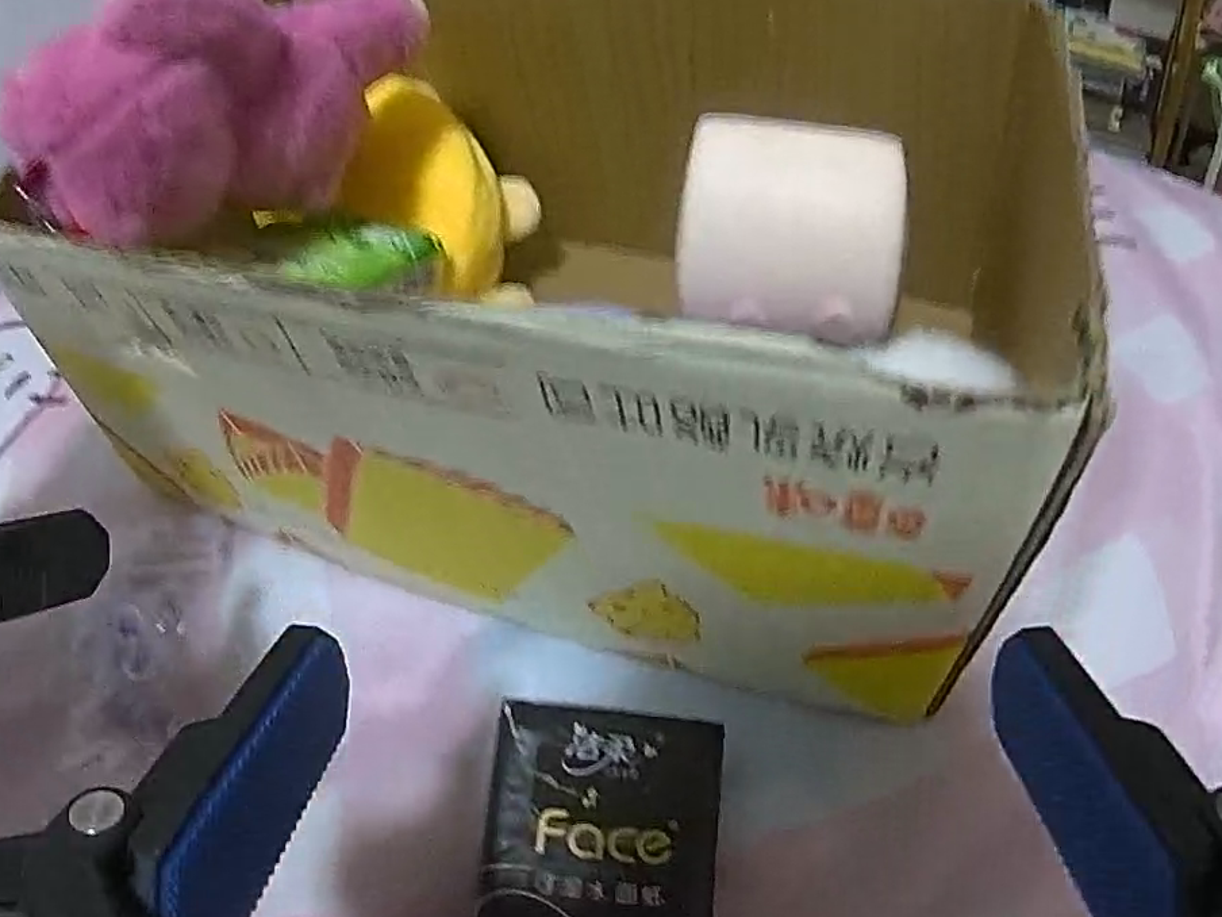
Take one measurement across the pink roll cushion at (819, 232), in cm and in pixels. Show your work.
Real size ≈ 5.1 cm
Edge pixels: (679, 214), (905, 244)
Size in the image = sqrt((905 - 679)^2 + (244 - 214)^2) = 228 px
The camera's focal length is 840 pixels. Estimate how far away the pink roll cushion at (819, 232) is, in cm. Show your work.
Depth = focal length * real size / size in the image = 840 * 5.1 / 228 = 18.8 cm
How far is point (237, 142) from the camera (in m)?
0.159
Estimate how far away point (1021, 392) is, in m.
0.094
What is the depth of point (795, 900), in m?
0.149
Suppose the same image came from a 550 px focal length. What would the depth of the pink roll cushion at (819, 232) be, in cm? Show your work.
Depth = focal length * real size / size in the image = 550 * 5.1 / 228 = 12.3 cm
